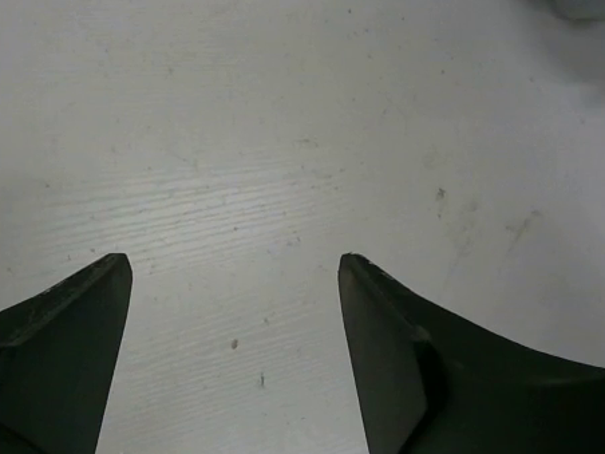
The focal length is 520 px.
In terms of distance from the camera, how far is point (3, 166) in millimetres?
270

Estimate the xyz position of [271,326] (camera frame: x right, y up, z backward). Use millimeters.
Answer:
(-20, -61, -322)

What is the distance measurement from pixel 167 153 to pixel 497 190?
0.271 meters

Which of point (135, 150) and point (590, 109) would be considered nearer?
point (135, 150)

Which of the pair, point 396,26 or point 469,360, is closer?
point 469,360

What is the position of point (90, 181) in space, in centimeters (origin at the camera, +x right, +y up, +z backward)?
(-12.2, 2.6, -29.0)

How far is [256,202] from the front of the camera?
1.101ft

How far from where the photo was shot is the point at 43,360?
8.7 cm

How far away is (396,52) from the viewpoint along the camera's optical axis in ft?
1.390

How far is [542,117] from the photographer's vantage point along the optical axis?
487 millimetres

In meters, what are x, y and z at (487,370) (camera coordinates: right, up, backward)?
(0.023, -0.018, -0.068)

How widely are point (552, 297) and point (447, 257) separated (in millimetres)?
106

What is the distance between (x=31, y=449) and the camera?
0.272ft

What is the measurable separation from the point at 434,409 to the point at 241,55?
319 mm

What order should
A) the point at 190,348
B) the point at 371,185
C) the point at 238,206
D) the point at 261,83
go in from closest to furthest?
the point at 190,348, the point at 238,206, the point at 261,83, the point at 371,185

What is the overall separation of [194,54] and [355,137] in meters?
0.129

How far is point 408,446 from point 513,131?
1.393ft

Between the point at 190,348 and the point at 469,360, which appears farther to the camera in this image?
the point at 190,348

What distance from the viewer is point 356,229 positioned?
0.367 metres

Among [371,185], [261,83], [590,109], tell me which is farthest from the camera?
[590,109]

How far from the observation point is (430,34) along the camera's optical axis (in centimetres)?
44.6

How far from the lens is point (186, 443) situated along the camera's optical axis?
0.284 meters

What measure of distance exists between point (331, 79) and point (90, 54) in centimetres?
17.2
